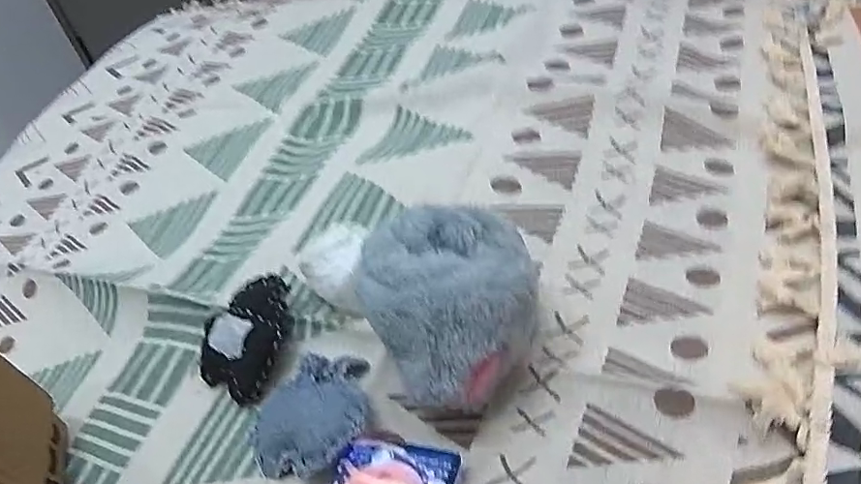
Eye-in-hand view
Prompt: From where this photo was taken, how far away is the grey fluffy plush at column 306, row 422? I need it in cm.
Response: It's about 32.5 cm away.

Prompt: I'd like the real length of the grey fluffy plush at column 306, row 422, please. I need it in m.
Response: My estimate is 0.072 m.

